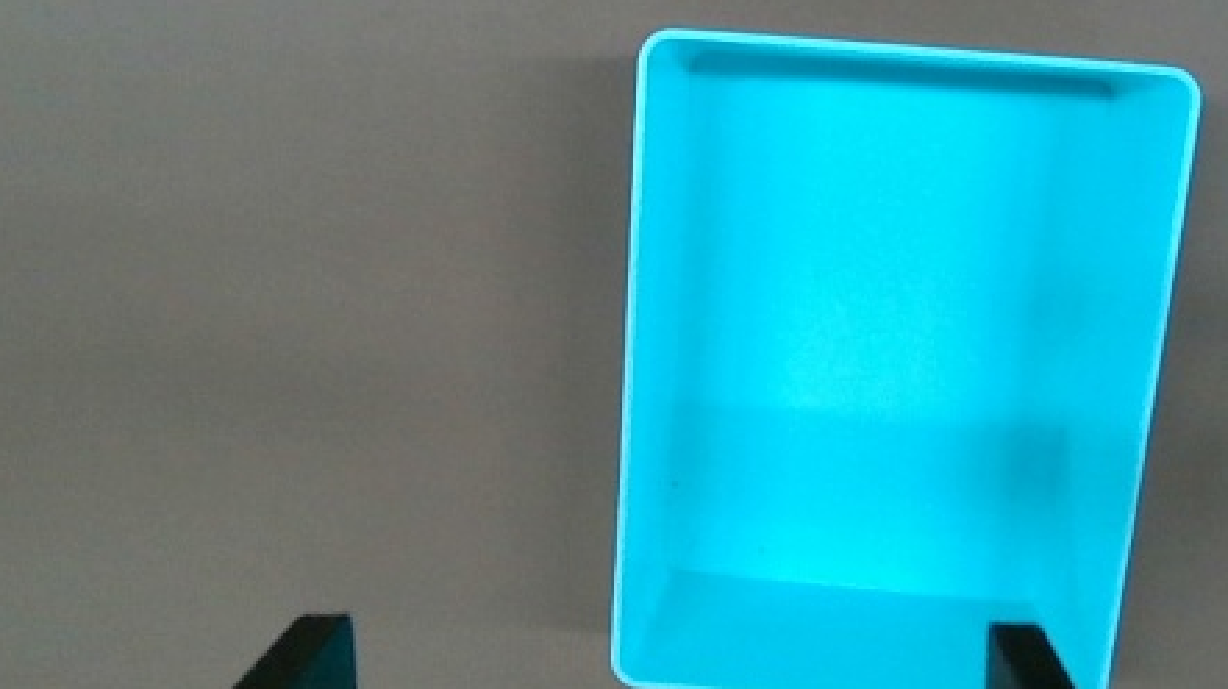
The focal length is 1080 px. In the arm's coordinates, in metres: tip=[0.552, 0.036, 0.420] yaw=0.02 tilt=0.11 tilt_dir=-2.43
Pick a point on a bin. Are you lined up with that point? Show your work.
Bin: at (659, 418)
Spot straight below the gripper: (786, 230)
Offset right in the image ≈ -0.064 m
Offset up in the image ≈ -0.092 m
Image right, in the arm's axes = (cos(yaw), sin(yaw)) = (cos(0.02), sin(0.02)) = (1.000, 0.020)
Image up, in the arm's axes = (-sin(yaw), cos(yaw)) = (-0.020, 1.000)
Move = offset right * image right + offset up * image up = -0.064 * (1.000, 0.020) + (-0.092) * (-0.020, 1.000) = (-0.062, -0.093) m
New position = tip + move = (0.552, 0.036) + (-0.062, -0.093) = (0.490, -0.057) m
Distance to move = sqrt((-0.062)^2 + (-0.093)^2) = 0.112 m
Lined up (within 0.02 m)? 0.112 >= 0.02, so no
